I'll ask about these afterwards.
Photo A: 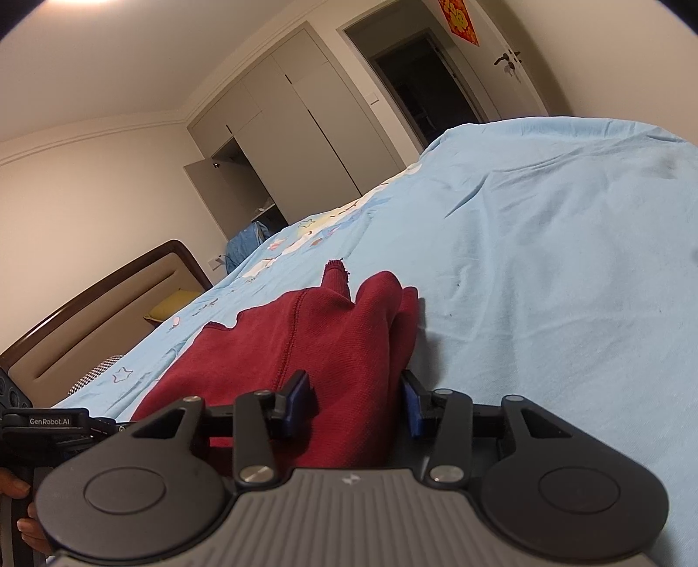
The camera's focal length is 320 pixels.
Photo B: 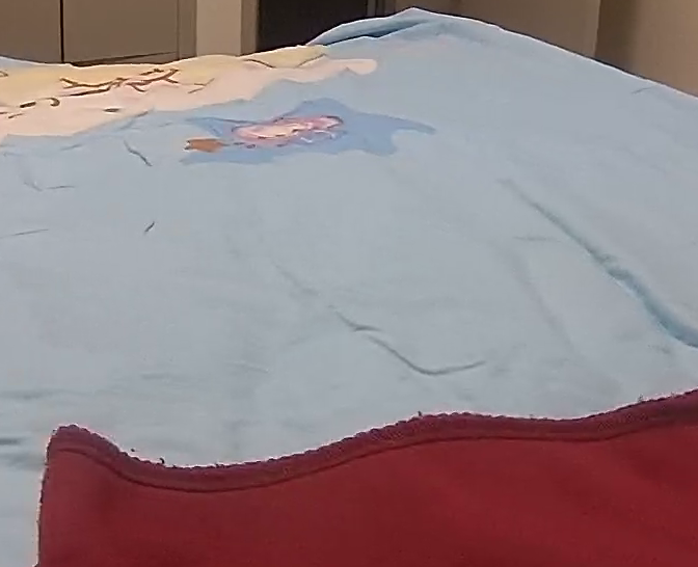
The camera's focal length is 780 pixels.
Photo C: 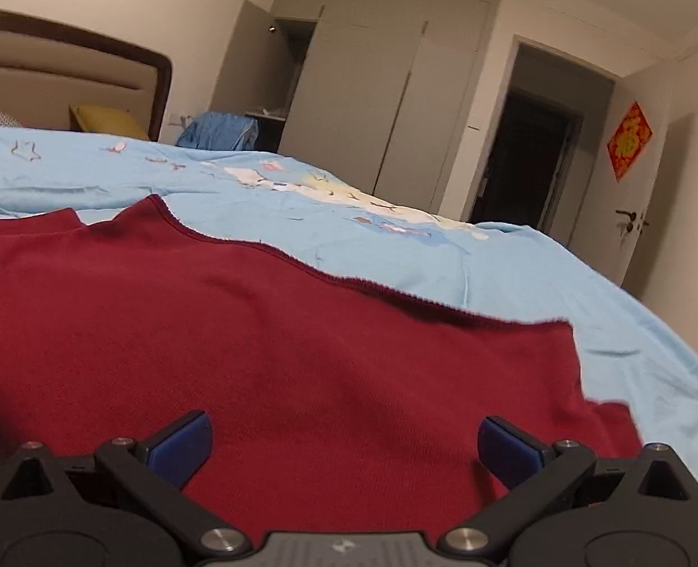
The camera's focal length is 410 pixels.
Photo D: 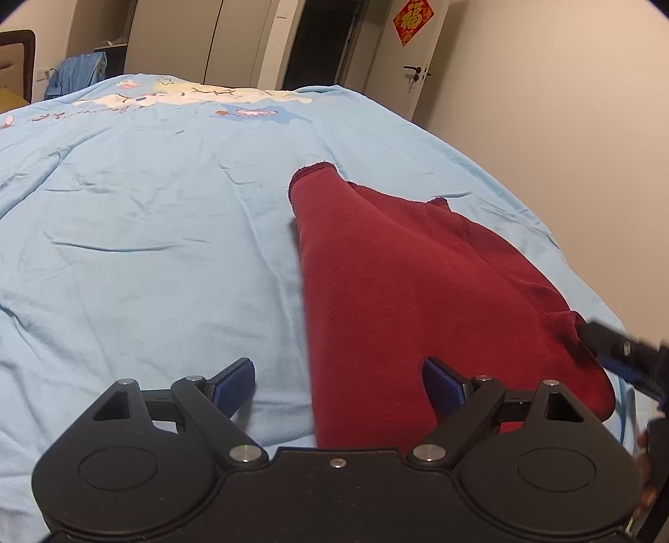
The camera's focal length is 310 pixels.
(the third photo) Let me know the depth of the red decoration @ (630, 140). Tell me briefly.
Around 2.03 m.

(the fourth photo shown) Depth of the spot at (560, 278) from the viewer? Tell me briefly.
0.35 m from the camera.

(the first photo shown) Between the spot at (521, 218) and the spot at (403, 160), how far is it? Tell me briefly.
My estimate is 2.71 m.

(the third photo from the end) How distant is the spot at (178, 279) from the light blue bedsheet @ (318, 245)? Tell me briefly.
~0.09 m

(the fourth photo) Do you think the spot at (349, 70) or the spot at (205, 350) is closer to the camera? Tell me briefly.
Closer: the spot at (205, 350)

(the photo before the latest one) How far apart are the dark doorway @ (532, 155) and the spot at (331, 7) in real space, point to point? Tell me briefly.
Close to 2.53 m.

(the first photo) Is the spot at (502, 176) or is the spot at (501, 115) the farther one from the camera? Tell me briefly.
The spot at (501, 115), I'd say.

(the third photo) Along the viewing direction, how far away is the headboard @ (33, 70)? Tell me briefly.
It's about 1.19 m away.

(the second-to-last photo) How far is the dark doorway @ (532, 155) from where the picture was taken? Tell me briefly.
It's roughly 3.98 m from the lens.

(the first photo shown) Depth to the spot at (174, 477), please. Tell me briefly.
0.05 m, roughly.

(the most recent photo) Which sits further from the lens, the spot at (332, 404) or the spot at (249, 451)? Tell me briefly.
I'd go with the spot at (332, 404).

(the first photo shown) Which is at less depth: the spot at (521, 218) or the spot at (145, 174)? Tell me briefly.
That's the spot at (521, 218).

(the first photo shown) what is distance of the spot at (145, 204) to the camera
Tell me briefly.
Depth: 2.27 m.

